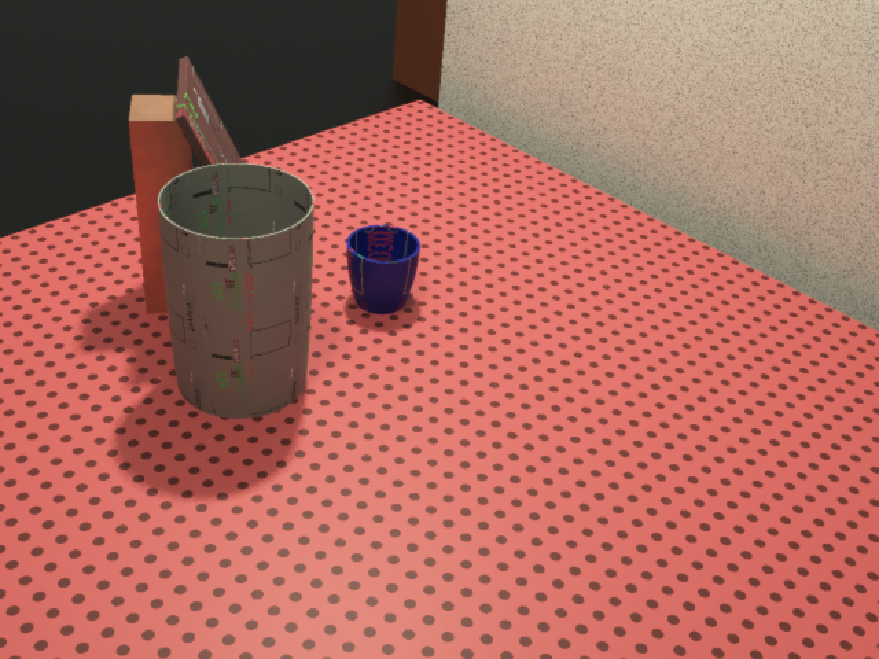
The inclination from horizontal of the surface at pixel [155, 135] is 90°.
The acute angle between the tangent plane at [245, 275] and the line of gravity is 0°.
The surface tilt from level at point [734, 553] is 0°.
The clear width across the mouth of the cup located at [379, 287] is 6 cm.
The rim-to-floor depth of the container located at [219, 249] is 17 cm.
